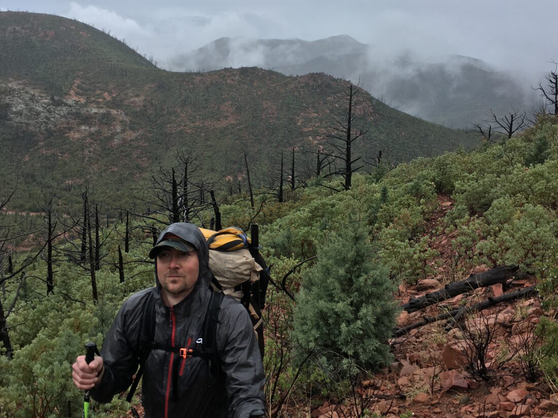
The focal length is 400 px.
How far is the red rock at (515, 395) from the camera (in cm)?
291.4
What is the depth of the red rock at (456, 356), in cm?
368.4
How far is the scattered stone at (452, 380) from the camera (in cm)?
333.4
